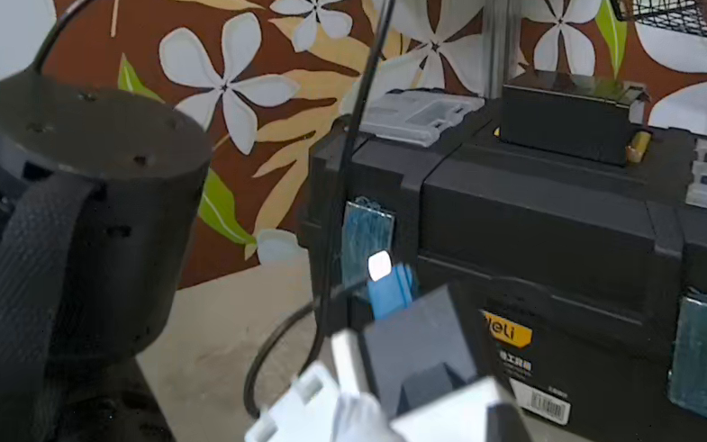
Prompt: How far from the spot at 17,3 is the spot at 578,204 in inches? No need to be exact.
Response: 19 inches

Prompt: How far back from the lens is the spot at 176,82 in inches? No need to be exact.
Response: 25 inches

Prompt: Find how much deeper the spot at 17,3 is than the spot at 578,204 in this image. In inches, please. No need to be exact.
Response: 5 inches

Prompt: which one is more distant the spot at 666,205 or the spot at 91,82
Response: the spot at 91,82

